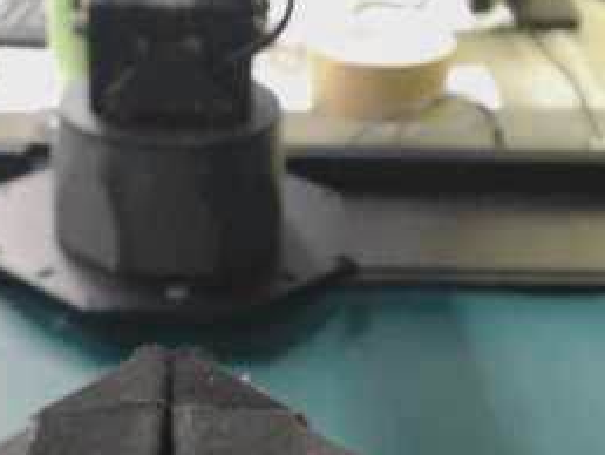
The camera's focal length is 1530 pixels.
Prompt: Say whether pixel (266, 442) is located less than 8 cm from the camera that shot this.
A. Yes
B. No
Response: B. No

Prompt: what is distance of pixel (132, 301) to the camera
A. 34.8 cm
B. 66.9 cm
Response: B. 66.9 cm

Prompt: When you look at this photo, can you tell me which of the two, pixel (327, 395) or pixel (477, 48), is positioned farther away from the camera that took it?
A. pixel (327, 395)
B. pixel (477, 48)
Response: B. pixel (477, 48)

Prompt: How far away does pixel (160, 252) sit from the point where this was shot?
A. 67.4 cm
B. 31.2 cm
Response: A. 67.4 cm

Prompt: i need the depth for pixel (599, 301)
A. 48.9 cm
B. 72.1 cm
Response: B. 72.1 cm

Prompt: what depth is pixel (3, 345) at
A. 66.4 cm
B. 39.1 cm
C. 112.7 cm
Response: A. 66.4 cm

